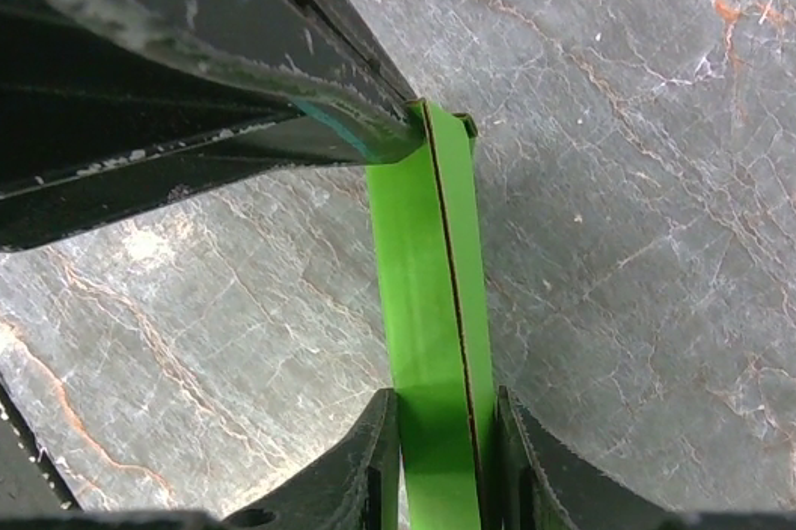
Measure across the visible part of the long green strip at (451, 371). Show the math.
Physical span ≈ 2.3 cm
Endpoints: (392, 377), (490, 368)
Apparent span = sqrt((490 - 392)^2 + (377 - 368)^2) = 98 px
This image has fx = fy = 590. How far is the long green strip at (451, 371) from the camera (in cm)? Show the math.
Depth = focal length * physical span / apparent span = 590 * 2.3 / 98 = 13.8 cm
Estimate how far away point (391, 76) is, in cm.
10.8
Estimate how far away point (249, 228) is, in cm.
21.2
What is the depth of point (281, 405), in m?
0.220
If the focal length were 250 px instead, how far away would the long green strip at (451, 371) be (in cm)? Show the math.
Depth = focal length * physical span / apparent span = 250 * 2.3 / 98 = 5.9 cm
